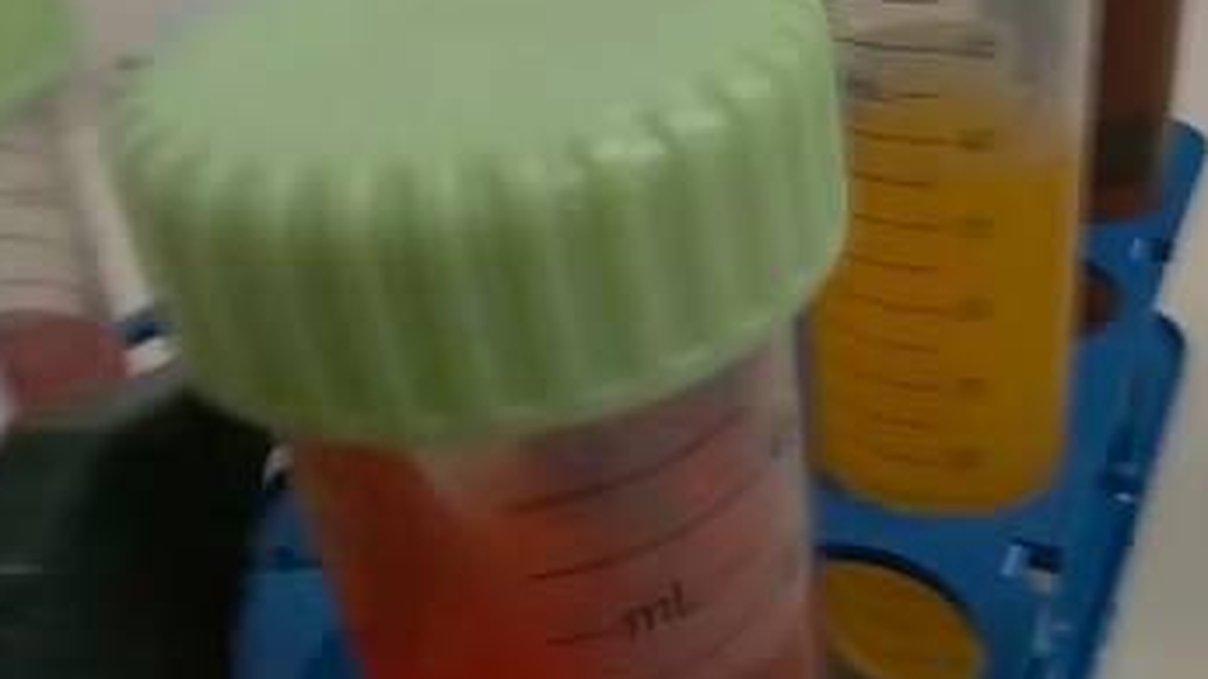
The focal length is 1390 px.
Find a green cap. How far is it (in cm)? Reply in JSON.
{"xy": [498, 176], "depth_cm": 5.8}
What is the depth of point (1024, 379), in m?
0.140
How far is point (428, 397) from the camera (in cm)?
6.1
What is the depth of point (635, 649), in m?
0.075
